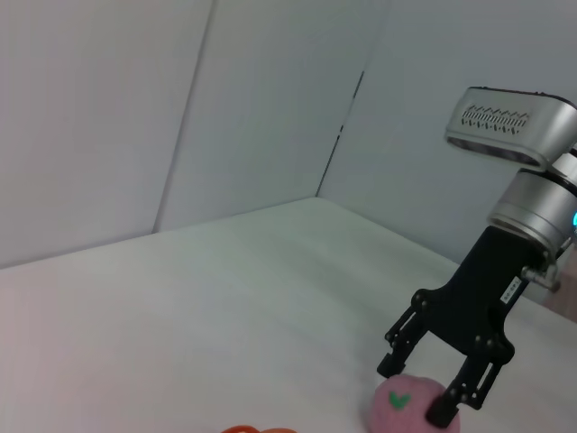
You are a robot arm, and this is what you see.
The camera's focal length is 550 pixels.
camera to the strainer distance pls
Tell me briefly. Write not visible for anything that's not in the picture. not visible
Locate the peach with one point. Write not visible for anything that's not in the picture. (400,406)
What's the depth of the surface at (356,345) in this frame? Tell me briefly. 50.8cm, roughly.
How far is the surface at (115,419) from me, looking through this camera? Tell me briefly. 34.2cm from the camera.
